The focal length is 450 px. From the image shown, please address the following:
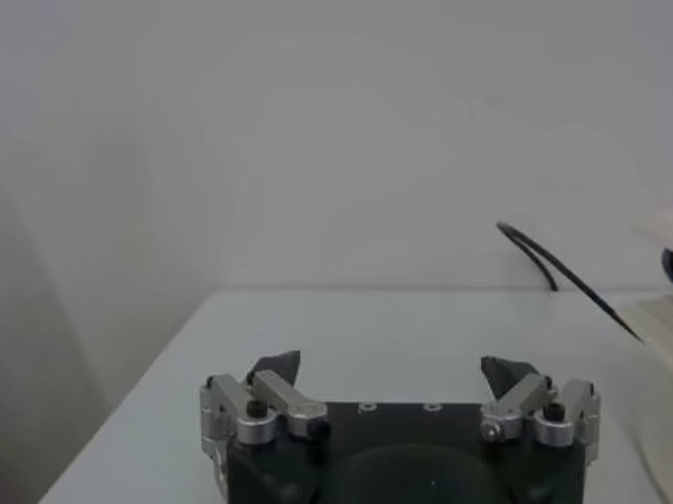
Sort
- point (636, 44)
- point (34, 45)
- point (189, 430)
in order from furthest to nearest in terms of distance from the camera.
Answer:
point (34, 45) → point (636, 44) → point (189, 430)

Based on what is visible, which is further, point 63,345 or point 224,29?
point 63,345

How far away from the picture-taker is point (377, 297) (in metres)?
0.568

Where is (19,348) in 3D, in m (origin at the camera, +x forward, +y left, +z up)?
(0.669, 0.449, -0.138)

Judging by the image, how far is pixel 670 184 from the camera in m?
0.509

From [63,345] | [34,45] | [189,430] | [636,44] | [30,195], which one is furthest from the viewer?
[63,345]

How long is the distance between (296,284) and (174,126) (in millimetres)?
242

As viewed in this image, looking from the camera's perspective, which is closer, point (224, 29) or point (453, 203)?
point (224, 29)

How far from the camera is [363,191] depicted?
0.550 m

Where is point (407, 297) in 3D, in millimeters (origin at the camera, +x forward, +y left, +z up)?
(563, -91, -58)

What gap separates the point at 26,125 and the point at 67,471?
41.1 cm

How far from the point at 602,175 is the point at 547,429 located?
0.470 metres

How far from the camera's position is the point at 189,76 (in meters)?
0.516

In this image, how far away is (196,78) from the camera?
0.516 m

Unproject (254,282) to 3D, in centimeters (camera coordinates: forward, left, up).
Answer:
(60.9, 10.8, -4.1)

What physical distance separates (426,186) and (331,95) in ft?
0.506

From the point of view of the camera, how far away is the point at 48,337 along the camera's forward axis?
2.163 feet

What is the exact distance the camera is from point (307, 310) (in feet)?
1.797

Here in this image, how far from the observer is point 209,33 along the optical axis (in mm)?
498

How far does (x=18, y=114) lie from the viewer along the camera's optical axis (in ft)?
1.805

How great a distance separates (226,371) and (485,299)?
31.6 centimetres

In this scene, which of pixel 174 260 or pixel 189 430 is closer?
pixel 189 430

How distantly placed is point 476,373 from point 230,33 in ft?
1.429
